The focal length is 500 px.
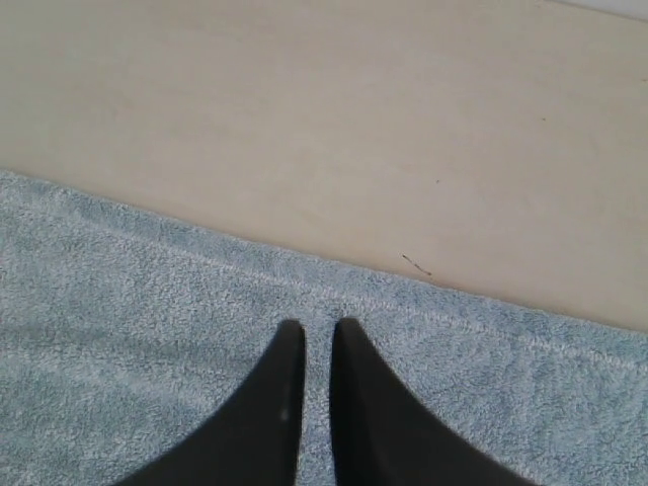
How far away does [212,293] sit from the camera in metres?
0.329

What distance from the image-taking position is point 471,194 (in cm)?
33.6

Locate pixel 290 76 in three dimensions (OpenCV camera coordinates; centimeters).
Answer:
(-2.5, -11.2, 38.6)

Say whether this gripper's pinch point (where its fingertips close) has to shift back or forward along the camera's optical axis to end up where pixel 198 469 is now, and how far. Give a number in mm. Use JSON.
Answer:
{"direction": "back", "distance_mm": 59}

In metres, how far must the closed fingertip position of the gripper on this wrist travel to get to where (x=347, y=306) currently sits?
0.198

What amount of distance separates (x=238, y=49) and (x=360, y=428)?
1.231 feet

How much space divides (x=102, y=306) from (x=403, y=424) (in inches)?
12.05

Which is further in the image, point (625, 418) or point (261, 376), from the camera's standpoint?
point (625, 418)

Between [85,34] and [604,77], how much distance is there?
407 mm

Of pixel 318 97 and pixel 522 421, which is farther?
pixel 318 97

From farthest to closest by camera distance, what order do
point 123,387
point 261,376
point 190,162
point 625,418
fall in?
point 190,162, point 123,387, point 625,418, point 261,376

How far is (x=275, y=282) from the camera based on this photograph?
0.327m

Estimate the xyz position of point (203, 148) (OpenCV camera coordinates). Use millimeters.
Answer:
(-88, -55, 371)

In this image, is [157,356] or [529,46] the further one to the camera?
[529,46]

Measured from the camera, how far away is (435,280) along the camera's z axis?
0.317m

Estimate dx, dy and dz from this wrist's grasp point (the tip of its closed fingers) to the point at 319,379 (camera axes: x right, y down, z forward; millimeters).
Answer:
(-1, 63, 182)

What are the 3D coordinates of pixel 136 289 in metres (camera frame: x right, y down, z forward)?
(-0.125, 0.045, 0.337)

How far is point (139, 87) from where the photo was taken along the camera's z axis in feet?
1.305

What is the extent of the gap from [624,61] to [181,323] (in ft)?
1.173

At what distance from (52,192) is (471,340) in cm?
31.0

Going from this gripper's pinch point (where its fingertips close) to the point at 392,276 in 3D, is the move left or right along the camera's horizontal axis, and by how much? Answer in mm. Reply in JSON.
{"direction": "right", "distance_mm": 46}

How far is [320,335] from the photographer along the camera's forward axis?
311mm

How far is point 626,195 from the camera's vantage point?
325mm

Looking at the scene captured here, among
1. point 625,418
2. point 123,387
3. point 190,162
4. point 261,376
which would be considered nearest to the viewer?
point 261,376

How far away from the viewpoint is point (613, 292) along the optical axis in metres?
0.304

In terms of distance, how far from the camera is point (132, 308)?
1.092 feet

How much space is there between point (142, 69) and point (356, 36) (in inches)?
6.82
